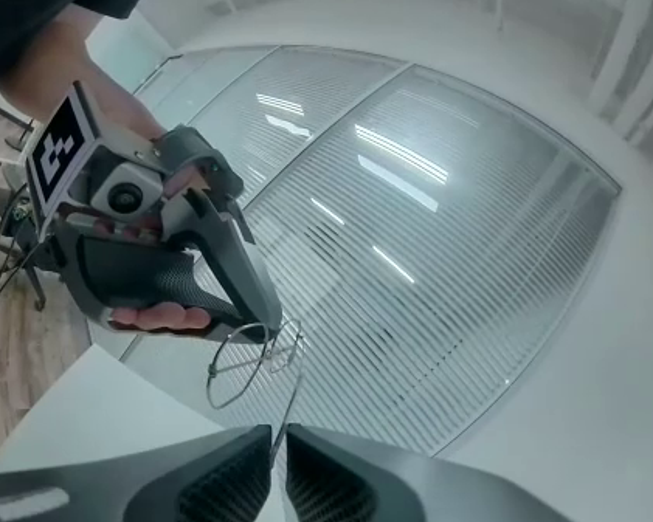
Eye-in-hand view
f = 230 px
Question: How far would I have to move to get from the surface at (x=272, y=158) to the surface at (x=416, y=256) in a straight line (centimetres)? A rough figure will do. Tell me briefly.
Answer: Straight-line distance, the surface at (x=272, y=158) to the surface at (x=416, y=256): 87 cm.

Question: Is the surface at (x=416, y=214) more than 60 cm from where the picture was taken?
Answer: Yes

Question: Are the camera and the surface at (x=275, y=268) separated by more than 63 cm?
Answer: Yes

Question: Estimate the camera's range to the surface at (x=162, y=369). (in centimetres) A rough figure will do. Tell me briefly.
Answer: The distance from the camera to the surface at (x=162, y=369) is 88 cm.

